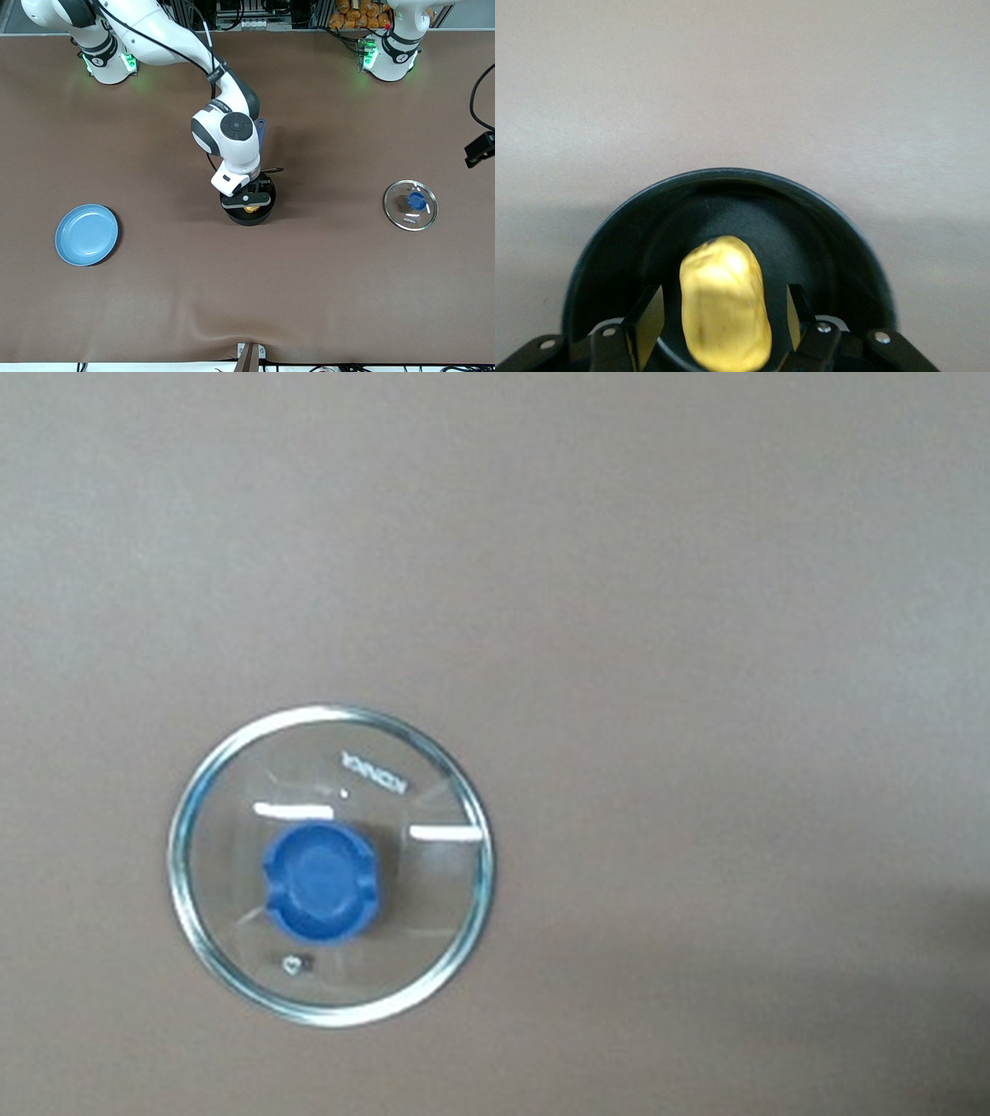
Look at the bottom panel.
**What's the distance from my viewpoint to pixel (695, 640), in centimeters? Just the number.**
59

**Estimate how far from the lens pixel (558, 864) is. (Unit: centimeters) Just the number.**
60

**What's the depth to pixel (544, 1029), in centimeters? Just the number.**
60

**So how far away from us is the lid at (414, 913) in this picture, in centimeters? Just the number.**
59

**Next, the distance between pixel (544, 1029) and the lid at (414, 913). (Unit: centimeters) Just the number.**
9

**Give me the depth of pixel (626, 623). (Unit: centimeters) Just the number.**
59

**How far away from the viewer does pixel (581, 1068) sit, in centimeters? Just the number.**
60

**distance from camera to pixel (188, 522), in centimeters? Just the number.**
58

